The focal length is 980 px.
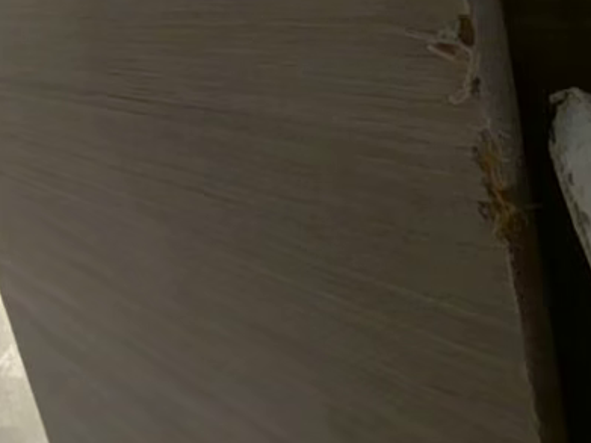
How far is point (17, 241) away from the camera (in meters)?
0.323

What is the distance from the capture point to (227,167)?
187 mm

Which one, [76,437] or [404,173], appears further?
[76,437]

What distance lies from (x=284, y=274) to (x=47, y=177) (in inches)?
4.42

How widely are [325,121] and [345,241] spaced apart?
23mm

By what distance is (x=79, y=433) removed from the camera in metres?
0.346

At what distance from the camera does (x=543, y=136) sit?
0.476ft

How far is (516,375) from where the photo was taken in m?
0.154

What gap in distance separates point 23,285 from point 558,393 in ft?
0.731

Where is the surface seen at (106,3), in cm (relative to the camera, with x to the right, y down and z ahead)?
(-4.1, -4.7, 20.5)

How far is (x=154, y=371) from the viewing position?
0.268 metres

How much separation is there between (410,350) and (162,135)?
0.072 meters

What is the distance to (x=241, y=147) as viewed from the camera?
17.9 cm

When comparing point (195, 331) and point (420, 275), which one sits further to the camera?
point (195, 331)

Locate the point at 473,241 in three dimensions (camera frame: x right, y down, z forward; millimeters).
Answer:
(25, 3, 148)

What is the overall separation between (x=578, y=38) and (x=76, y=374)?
232mm

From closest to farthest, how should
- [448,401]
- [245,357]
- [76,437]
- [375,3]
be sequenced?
[375,3]
[448,401]
[245,357]
[76,437]

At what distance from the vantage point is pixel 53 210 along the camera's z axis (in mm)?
281

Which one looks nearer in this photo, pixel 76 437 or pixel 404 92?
pixel 404 92

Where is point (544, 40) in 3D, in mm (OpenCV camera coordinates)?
(33, -25, 140)

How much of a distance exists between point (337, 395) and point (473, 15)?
0.292ft

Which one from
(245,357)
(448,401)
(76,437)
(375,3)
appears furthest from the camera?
(76,437)

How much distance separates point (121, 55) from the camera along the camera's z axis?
0.685ft
